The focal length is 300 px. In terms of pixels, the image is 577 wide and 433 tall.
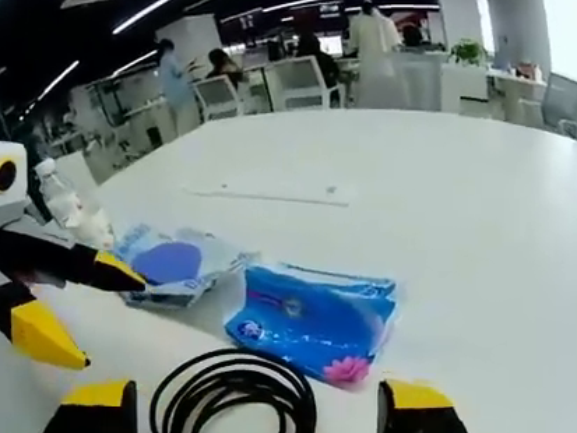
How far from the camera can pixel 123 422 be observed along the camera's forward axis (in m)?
0.064

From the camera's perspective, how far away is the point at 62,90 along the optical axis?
379.8cm

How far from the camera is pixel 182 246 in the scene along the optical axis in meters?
0.352

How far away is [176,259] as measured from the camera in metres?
0.328

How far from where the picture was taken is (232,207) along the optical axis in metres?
0.454

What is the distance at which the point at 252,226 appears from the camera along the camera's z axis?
0.395 m

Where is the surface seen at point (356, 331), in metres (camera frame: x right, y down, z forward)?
(0.055, 0.088, 0.213)

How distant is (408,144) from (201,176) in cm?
44.3

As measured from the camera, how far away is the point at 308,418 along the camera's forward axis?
0.153m

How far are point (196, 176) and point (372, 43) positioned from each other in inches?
91.77

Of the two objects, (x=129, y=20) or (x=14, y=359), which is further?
(x=129, y=20)

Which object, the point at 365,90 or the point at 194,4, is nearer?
the point at 365,90

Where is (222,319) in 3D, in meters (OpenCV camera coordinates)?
(-0.061, 0.097, 0.262)

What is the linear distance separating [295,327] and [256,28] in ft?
12.085

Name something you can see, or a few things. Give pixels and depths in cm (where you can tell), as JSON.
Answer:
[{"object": "strip", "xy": [268, 196], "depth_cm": 46.3}, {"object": "tissue pack", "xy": [319, 317], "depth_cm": 22.9}, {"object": "Deeyeo pack", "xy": [172, 261], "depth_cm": 32.5}, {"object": "cable", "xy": [231, 422]}]

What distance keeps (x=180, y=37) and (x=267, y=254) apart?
19.081 feet

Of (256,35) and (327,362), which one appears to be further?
(256,35)

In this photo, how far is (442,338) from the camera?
204mm
